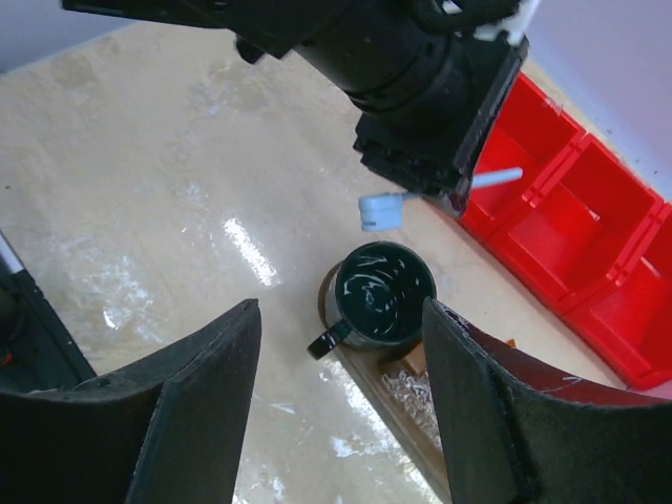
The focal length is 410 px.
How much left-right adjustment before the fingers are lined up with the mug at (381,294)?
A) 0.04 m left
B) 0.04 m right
B
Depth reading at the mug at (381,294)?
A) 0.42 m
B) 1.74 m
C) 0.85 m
A
